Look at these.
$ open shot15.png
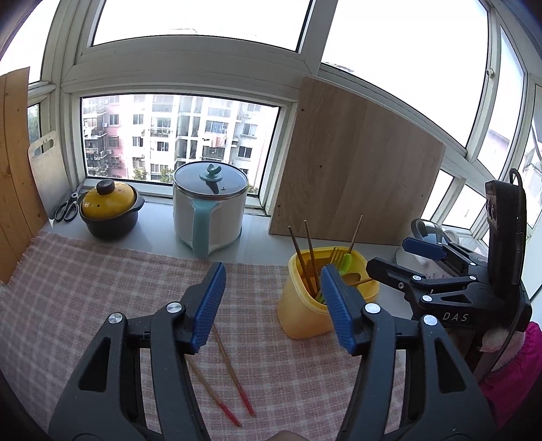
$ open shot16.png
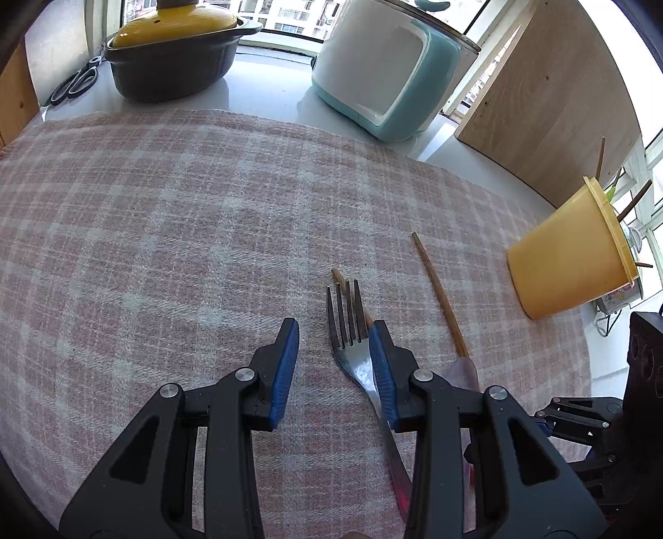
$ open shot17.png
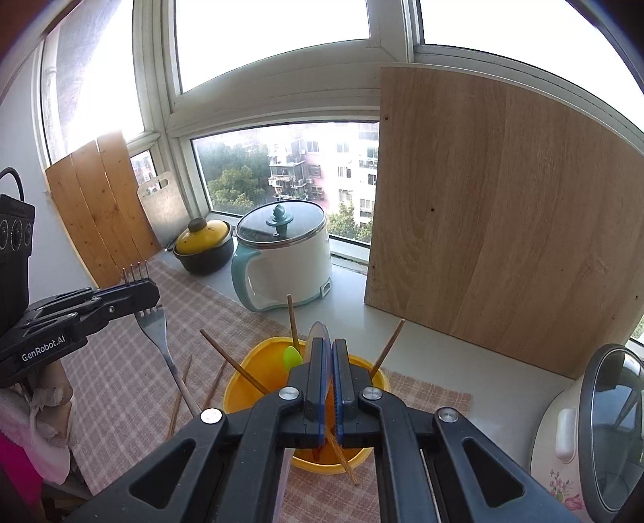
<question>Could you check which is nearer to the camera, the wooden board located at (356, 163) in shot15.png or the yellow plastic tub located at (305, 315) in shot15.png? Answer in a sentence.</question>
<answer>The yellow plastic tub is in front.</answer>
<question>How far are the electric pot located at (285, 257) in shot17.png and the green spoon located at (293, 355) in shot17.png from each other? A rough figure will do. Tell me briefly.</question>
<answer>Close to 21 cm.</answer>
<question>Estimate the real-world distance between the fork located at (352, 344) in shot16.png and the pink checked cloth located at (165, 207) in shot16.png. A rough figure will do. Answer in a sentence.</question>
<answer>They're about 15 cm apart.</answer>
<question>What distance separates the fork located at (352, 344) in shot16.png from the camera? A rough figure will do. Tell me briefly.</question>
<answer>14 cm.</answer>
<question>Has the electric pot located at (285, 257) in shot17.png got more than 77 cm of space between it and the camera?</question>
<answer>No.</answer>
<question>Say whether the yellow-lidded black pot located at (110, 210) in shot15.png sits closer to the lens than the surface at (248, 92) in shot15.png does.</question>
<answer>Yes.</answer>
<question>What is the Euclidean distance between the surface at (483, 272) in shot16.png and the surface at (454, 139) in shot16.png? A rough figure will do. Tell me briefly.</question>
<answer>Around 25 cm, point to point.</answer>
